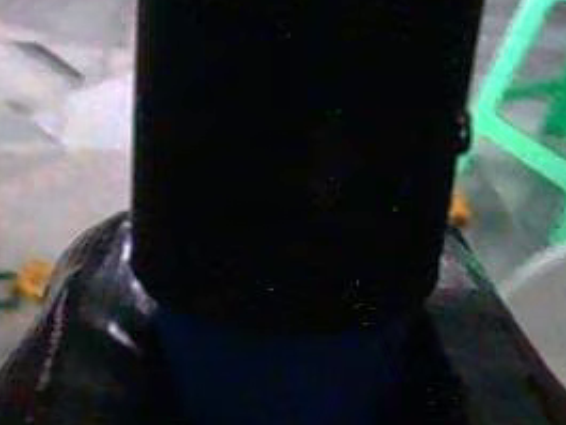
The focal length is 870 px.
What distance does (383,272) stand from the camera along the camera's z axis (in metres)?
0.063

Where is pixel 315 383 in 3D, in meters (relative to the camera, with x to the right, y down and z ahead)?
(0.002, 0.013, 0.065)

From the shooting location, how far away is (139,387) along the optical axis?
0.063m

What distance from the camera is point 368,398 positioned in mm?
67

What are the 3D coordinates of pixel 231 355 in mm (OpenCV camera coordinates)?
(-4, 10, 64)

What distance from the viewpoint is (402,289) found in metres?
0.065

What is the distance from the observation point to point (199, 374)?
6.5 centimetres

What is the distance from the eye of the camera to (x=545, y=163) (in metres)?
1.477

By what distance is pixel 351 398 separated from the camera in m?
0.067

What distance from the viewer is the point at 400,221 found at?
0.062 metres

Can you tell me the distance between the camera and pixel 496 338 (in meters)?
0.070
